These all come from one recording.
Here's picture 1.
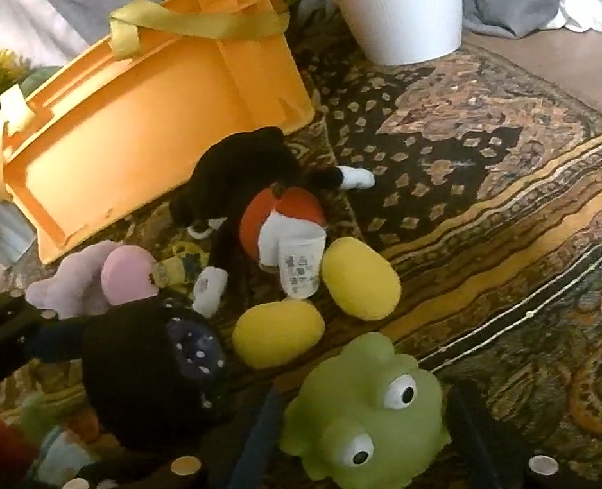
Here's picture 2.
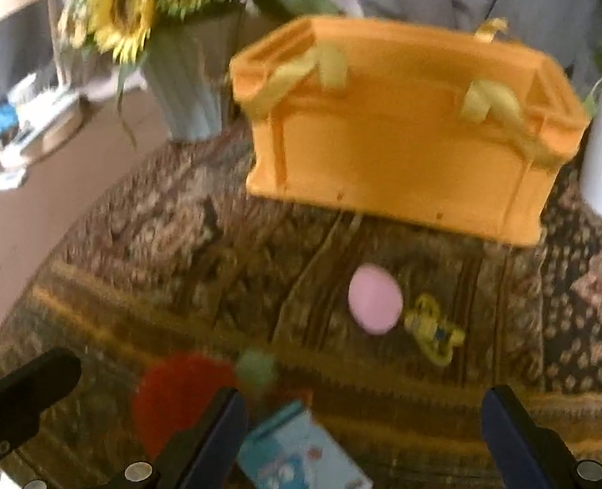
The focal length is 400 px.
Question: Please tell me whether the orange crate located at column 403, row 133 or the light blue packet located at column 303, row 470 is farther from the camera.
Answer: Looks like the orange crate.

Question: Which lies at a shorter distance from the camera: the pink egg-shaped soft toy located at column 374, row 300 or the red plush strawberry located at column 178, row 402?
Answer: The red plush strawberry.

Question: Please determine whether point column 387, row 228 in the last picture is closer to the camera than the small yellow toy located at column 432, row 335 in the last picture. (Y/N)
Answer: N

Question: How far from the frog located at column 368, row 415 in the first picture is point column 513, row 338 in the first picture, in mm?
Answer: Around 71 millimeters.

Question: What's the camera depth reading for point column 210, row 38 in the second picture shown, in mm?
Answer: I'd estimate 396 millimeters.

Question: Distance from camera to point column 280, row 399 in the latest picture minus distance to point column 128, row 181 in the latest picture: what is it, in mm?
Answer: Roughly -200 millimeters.

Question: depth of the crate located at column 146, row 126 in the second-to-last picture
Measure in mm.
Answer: 281 millimeters or so.

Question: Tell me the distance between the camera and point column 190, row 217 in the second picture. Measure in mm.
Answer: It's about 390 millimeters away.

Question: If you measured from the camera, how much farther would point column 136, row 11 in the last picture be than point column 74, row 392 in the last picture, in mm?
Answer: Roughly 51 millimeters farther from the camera.

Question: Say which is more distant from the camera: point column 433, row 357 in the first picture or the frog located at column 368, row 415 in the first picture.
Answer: That's point column 433, row 357 in the first picture.

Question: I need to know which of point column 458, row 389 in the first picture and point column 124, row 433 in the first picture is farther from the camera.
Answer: Point column 124, row 433 in the first picture, I'd say.

